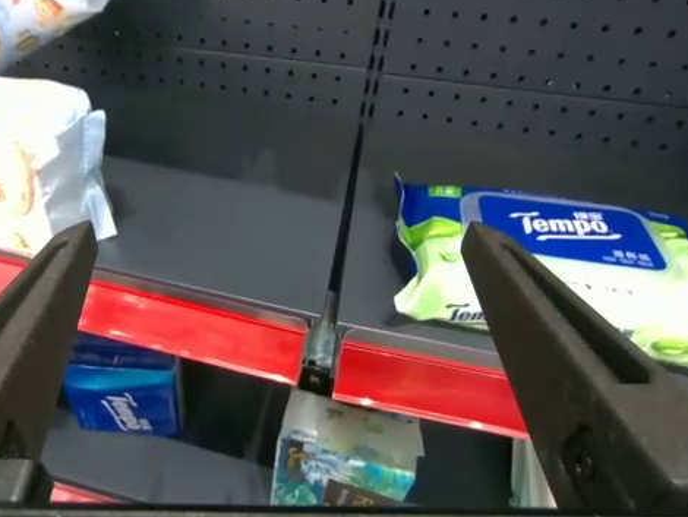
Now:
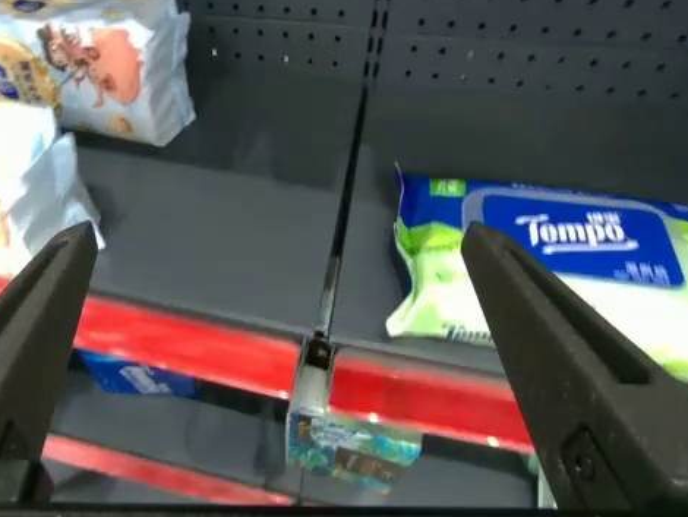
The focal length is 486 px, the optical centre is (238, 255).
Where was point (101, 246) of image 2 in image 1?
[111, 236]
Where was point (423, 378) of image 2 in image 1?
[428, 359]
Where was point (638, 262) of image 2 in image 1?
[624, 250]
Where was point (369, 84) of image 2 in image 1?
[365, 122]
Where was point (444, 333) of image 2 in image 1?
[448, 314]
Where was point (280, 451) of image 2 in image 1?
[264, 494]
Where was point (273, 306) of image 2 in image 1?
[280, 291]
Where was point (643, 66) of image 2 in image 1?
[607, 116]
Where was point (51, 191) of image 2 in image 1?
[79, 162]
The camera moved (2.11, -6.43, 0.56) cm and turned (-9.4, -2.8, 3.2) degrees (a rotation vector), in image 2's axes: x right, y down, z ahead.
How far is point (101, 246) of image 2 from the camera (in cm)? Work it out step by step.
In image 1: (111, 236)
Lens distortion: small
Without the rotation = (111, 236) rotated by (9.4, 2.8, -3.2) degrees = (131, 162)
Shift in y = 162 − 246 = -84 px
Pixels from centre = 162 − 255 = -93 px
Depth = (focal length × move down − pixels from centre × move ahead) / shift = (486 × (-6.43) − (-93) × 0.56) / (-84) = (-3124.98 − (-52.08)) / (-84) = -3072.9 / (-84) = 36.6 cm
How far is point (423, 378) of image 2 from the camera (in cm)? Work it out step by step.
In image 1: (428, 359)
Lens distortion: small
Without the rotation = (428, 359) rotated by (9.4, 2.8, -3.2) degrees = (455, 268)
Shift in y = 268 − 378 = -110 px
Pixels from centre = 268 − 255 = 13 px
Depth = (focal length × move down − pixels from centre × move ahead) / shift = (486 × (-6.43) − 13 × 0.56) / (-110) = (-3124.98 − 7.28) / (-110) = -3132.26 / (-110) = 28.5 cm
